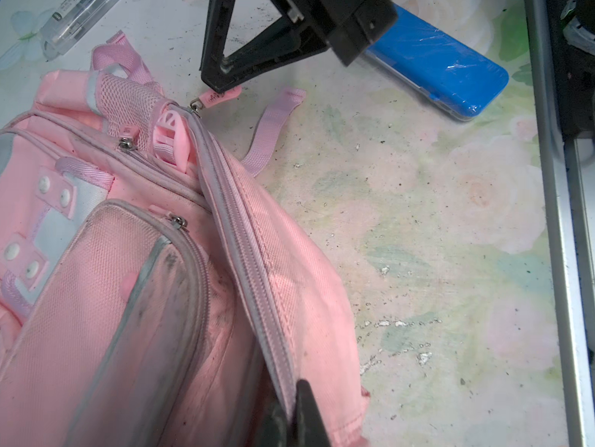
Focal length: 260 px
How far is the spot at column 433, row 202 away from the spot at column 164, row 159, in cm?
21.8 centimeters
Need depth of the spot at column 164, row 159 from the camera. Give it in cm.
18.5 centimeters
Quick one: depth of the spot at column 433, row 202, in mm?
224 millimeters
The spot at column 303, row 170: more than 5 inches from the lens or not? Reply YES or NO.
YES
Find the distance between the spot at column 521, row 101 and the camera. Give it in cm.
24.3 centimeters
